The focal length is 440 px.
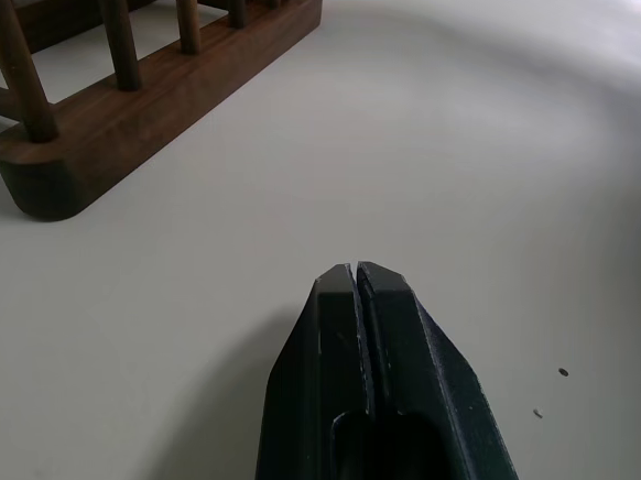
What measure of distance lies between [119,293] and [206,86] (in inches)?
4.14

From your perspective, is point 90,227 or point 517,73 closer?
point 90,227

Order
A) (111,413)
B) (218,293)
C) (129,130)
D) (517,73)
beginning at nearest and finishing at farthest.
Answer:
(111,413), (218,293), (129,130), (517,73)

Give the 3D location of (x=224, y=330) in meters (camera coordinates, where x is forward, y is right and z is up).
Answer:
(0.109, -0.024, -0.023)

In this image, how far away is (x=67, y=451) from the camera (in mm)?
85

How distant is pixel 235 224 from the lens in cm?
13.8

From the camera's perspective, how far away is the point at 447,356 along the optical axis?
0.220 feet

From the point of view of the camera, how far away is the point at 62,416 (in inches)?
3.55

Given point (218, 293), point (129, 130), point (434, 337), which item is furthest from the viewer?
point (129, 130)

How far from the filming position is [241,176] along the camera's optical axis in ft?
0.513

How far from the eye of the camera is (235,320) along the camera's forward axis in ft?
0.365

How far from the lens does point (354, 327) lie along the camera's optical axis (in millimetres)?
69

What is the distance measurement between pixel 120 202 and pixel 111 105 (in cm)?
3.6

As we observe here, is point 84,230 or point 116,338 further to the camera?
point 84,230

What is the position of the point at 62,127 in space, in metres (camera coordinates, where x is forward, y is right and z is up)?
(0.135, -0.082, 0.036)

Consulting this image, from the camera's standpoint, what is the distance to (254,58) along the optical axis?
0.212m

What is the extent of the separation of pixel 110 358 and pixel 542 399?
10.4cm

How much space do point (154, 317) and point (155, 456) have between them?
0.035 meters

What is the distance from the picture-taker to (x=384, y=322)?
0.071 m

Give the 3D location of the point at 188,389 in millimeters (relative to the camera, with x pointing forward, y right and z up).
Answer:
(97, -30, -34)

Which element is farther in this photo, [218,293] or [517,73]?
[517,73]

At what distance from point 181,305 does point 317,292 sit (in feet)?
0.164

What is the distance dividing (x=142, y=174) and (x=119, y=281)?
0.050m
